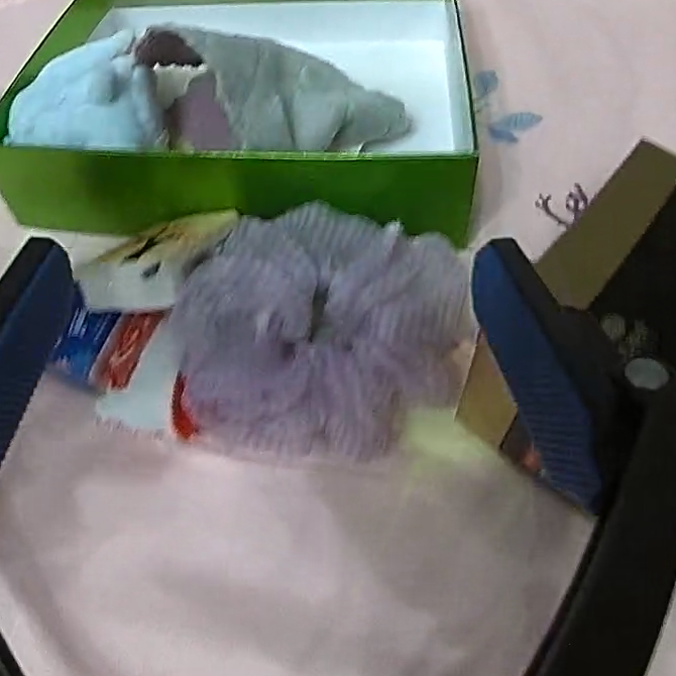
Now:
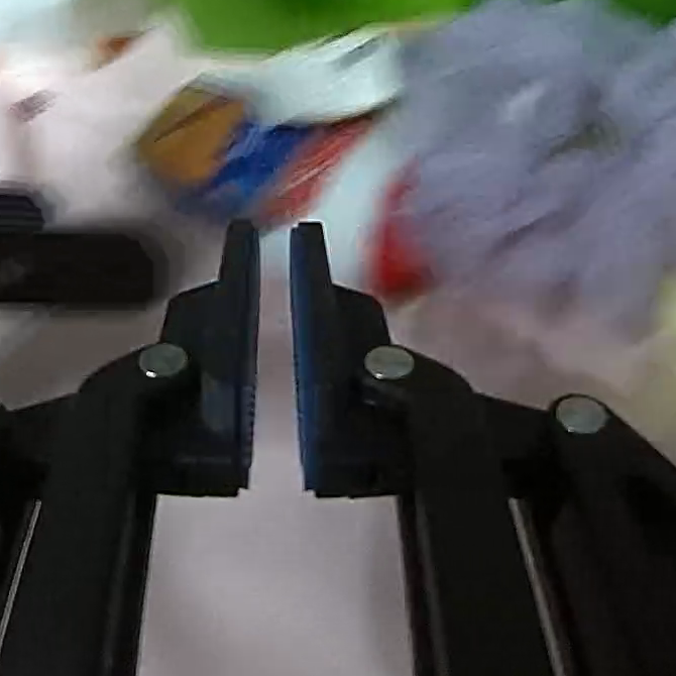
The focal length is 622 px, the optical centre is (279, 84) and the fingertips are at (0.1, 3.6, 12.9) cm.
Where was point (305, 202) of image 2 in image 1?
[123, 376]
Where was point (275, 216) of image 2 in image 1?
[106, 384]
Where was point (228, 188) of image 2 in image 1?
[65, 361]
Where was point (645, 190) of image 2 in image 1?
[366, 362]
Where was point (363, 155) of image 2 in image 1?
[158, 345]
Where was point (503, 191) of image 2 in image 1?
[251, 393]
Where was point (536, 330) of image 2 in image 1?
[301, 459]
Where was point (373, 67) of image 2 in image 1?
[162, 279]
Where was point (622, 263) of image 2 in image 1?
[349, 417]
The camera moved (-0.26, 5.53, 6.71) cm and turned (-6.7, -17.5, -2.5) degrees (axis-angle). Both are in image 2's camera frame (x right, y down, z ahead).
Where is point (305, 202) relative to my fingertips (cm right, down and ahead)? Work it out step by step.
Match in image 1: (123, 376)
Lens distortion: too large to triangulate
Estimated depth ≈ 18.2 cm
Right of the camera = (x − centre x) × depth / focal length = (305 − 279) × 18.2 / 622 = 0.8 cm
Down from the camera = (y − centre y) × depth / focal length = (202 − 84) × 18.2 / 622 = 3.5 cm
Offset = (right, down, depth) − fingertips = (0.8, 3.5, 18.2) − (0.1, 3.6, 12.9) = (0.7, -0.1, 5.3) cm
Is that point where the fingertips would close? no
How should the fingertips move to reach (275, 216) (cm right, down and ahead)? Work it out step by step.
Match in image 1: (106, 384)
Lens distortion: too large to triangulate
Estimated depth ≈ 19.4 cm
Right of the camera = (x − centre x) × depth / focal length = (275 − 279) × 19.4 / 622 = -0.1 cm
Down from the camera = (y − centre y) × depth / focal length = (216 − 84) × 19.4 / 622 = 4.1 cm
Offset = (right, down, depth) − fingertips = (-0.1, 4.1, 19.4) − (0.1, 3.6, 12.9) = (-0.2, 0.5, 6.5) cm
Is that point where the fingertips would close? no
